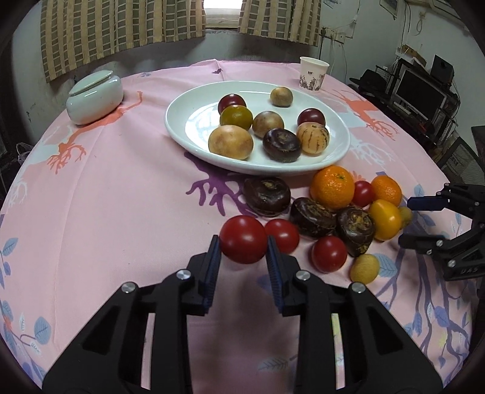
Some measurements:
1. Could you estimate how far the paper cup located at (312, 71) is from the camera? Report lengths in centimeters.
34.0
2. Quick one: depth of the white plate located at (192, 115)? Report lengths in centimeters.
25.2
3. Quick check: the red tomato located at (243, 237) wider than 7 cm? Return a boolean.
false
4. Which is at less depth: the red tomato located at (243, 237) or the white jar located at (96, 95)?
red tomato
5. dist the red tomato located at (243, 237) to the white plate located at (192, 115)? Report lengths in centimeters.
21.4
